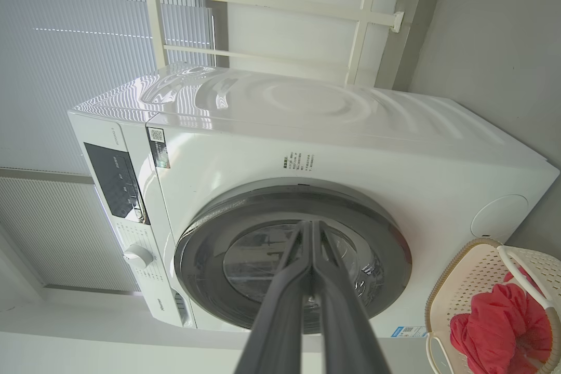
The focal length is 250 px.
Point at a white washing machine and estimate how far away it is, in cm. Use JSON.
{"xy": [233, 152], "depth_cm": 39.0}
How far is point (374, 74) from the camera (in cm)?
123.0
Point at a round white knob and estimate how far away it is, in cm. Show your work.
Pixel: (138, 257)
Opposite edges: (128, 247), (147, 265)
Size in the image = √((147 - 128)² + (265 - 247)²) = 26 px
Real size ≈ 5.2 cm
Depth = focal length · real size / size in the image = 250 · 5.2 / 26 = 50.0 cm
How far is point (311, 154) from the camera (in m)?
0.397
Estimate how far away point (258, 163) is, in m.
0.398
